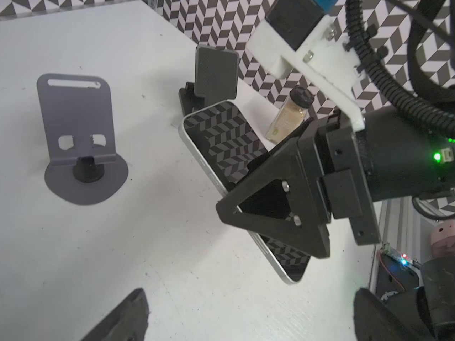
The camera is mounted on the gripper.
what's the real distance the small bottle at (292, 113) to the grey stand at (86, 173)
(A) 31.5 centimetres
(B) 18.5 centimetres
A
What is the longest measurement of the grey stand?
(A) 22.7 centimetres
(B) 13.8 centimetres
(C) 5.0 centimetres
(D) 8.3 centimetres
B
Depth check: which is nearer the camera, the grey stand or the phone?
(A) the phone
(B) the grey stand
A
